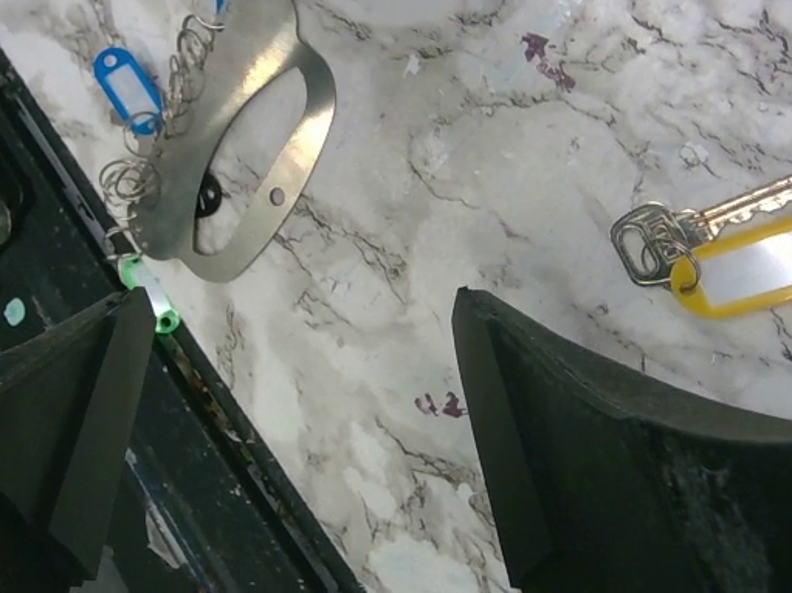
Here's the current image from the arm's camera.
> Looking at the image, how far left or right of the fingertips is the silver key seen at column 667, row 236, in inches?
4.5 in to the right
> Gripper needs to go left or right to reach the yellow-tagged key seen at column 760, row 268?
right
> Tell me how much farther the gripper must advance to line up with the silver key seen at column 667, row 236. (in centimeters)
3.8 cm
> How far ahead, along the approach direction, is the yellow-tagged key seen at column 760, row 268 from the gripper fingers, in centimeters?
2.1 cm
